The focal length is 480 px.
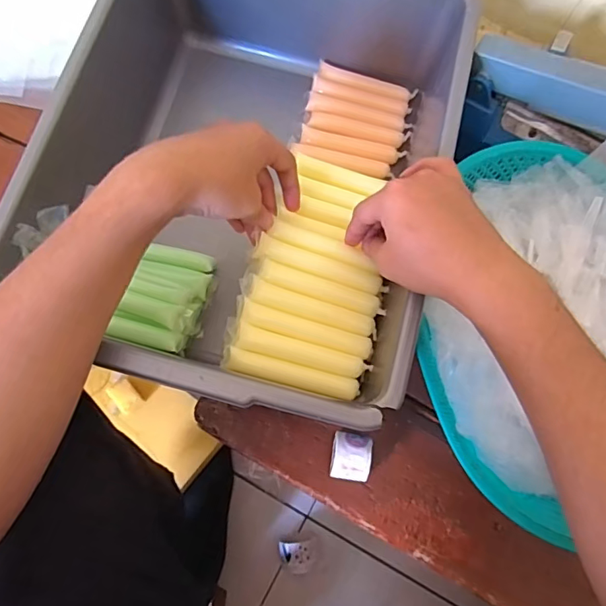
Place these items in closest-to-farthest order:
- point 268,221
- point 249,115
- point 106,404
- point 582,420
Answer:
point 582,420 → point 268,221 → point 249,115 → point 106,404

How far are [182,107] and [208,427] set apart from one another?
335 millimetres

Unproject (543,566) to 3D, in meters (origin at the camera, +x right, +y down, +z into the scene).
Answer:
(0.206, 0.226, 0.415)

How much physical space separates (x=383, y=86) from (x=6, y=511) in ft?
1.613

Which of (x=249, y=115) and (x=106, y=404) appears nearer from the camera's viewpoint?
(x=249, y=115)

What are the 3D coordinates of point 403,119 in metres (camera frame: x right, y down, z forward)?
(0.105, -0.192, 0.507)

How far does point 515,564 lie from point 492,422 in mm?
157

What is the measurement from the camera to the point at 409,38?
47.2 centimetres

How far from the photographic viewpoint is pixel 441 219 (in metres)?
0.297

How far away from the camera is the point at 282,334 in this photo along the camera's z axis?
377mm

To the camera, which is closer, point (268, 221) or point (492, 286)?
point (492, 286)

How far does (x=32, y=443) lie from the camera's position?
263 mm

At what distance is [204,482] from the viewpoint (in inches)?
25.61

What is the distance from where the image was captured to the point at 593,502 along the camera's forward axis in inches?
9.59

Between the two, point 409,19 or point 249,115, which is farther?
point 249,115

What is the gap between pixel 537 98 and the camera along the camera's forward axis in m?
0.415

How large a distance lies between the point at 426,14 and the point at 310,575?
2.233 feet

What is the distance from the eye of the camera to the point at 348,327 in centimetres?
38.2

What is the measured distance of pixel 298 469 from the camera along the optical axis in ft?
1.403

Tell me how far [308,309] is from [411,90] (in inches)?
11.51

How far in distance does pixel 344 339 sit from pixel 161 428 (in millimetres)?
388

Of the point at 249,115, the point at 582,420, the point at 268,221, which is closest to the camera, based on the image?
the point at 582,420

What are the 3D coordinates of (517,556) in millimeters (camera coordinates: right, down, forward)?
(186, 220, 420)
